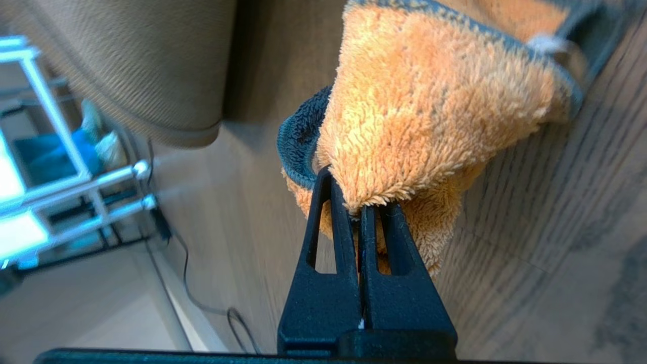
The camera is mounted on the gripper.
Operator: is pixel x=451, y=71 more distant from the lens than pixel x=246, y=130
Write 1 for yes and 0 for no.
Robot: 0
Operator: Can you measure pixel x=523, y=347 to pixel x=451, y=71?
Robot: 20.8 cm
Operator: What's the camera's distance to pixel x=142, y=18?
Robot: 19.8 cm
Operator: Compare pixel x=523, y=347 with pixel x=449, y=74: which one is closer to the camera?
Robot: pixel x=449, y=74
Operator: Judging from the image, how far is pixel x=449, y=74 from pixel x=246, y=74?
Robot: 24.9 cm
